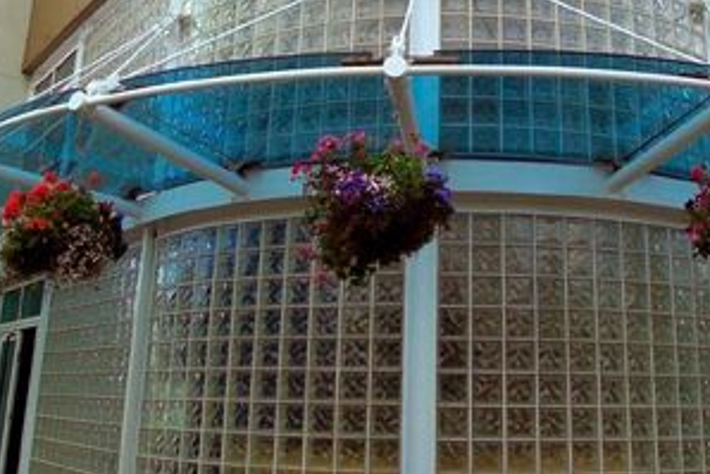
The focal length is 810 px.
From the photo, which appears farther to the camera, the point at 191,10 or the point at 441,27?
the point at 191,10

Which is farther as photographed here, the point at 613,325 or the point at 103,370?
the point at 103,370

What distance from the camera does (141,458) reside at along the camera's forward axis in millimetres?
7206

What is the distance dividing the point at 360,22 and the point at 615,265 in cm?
295

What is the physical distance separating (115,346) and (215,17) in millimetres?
3238

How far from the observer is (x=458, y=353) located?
610 cm

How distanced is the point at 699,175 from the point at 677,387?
180 centimetres

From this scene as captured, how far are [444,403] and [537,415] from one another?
68cm

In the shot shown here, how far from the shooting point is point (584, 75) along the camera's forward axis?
492 centimetres

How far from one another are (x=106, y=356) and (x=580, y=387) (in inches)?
177

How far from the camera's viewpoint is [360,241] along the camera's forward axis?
5079 millimetres

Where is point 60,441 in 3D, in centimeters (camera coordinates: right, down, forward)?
(-288, 199, 863)

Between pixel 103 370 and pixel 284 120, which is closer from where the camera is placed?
pixel 284 120

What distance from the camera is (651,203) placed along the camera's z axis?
6.37 meters

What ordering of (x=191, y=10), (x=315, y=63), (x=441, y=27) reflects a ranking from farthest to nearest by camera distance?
(x=191, y=10) → (x=441, y=27) → (x=315, y=63)

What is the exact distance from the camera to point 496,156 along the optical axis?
627cm

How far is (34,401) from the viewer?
371 inches

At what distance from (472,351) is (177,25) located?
4.48 meters

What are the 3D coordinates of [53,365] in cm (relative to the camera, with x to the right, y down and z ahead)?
(-317, 132, 919)

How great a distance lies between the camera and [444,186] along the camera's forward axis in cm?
518

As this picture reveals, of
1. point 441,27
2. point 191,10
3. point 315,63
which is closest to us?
point 315,63

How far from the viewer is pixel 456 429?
6.01 metres

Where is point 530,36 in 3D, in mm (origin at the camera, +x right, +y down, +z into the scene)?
(1491, -1700, 6654)
